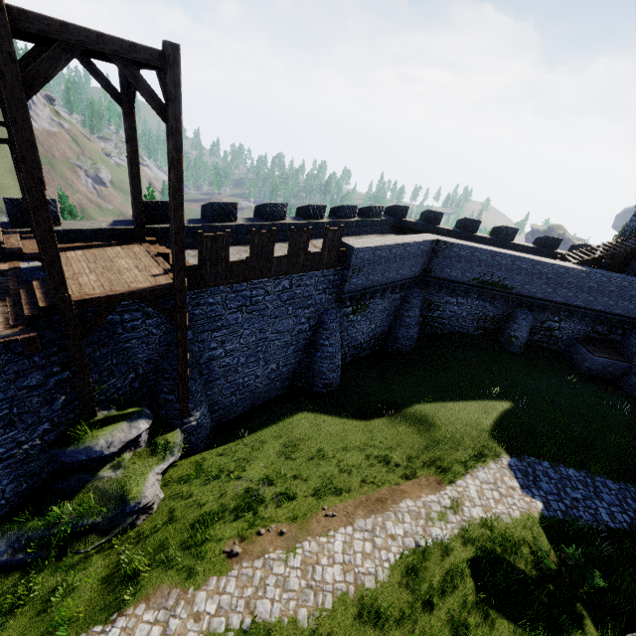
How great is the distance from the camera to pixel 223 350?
563 inches

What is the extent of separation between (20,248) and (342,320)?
47.9ft

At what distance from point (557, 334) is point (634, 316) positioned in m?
4.73

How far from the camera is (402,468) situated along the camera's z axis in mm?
14367

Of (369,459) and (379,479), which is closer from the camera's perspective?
(379,479)

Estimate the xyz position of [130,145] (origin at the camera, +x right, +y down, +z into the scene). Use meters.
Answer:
(-6.27, -5.77, 10.65)

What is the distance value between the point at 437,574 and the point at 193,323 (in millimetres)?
12012

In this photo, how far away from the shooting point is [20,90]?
19.7ft

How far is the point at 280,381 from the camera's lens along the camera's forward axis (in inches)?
725

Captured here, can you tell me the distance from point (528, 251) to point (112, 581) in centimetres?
3030

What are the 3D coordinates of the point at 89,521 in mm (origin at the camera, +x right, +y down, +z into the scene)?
(-7105, 6331, 9906)

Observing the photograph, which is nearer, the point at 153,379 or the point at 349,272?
the point at 153,379

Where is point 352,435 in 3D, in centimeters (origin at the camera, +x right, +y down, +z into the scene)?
(176, 606, 1636)

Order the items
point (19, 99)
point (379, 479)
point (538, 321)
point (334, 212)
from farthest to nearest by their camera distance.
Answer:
point (538, 321) > point (334, 212) > point (379, 479) > point (19, 99)

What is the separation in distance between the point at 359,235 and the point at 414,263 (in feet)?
14.2

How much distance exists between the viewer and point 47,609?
8.43 metres

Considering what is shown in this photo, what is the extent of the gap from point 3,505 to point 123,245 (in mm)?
8684

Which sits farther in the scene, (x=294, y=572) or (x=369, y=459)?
(x=369, y=459)

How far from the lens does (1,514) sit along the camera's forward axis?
29.9 ft

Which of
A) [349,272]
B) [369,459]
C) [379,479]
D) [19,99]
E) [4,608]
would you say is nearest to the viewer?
[19,99]

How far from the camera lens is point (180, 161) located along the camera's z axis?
834 centimetres

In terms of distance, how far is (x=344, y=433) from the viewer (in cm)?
1650

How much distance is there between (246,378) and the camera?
16.3 meters
